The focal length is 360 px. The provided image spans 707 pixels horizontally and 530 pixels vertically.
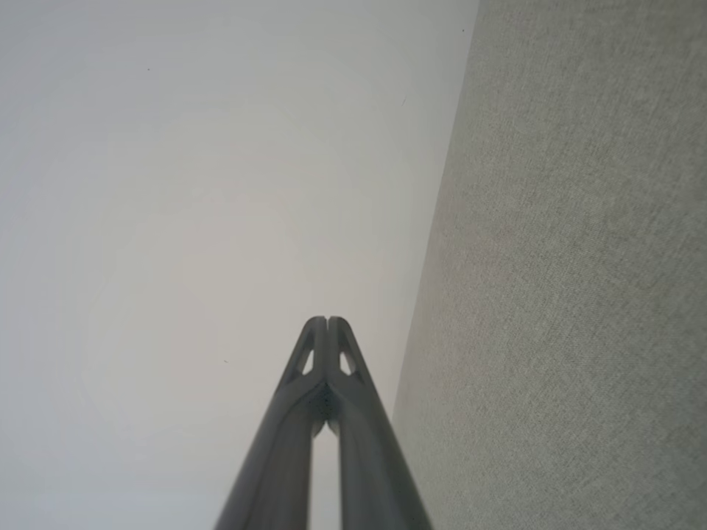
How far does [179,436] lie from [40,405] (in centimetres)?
28.2

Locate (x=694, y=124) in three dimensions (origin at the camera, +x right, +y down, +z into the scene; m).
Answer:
(0.116, -0.048, 0.128)

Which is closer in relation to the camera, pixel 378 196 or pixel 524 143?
pixel 524 143

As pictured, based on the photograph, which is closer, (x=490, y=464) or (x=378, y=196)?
(x=490, y=464)

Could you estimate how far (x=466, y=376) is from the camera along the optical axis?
298mm

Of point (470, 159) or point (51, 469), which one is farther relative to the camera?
point (51, 469)

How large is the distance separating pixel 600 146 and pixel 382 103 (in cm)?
40.5

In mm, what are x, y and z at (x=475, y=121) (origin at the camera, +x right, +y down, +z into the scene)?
(99, -117, 304)

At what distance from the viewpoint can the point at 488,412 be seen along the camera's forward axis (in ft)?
0.862

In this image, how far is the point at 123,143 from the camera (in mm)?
498

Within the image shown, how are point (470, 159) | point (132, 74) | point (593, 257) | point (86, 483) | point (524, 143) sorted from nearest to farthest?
point (593, 257) → point (524, 143) → point (470, 159) → point (132, 74) → point (86, 483)

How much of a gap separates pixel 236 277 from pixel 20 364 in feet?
1.482

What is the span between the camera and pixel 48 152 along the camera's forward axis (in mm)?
483

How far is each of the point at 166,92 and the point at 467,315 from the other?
19.05 inches

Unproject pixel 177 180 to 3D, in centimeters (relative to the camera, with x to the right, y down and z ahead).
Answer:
(-27.1, -13.0, 53.8)

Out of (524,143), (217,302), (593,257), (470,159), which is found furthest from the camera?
(217,302)

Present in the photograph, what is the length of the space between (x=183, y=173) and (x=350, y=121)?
10.47 inches

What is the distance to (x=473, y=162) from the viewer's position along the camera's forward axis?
0.298 m

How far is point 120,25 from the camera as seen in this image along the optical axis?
43.3 cm

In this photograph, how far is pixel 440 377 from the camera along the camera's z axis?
1.172ft

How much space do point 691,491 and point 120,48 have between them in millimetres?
642

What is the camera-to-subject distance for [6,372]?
24.12 inches

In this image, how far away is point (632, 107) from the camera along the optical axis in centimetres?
15.2
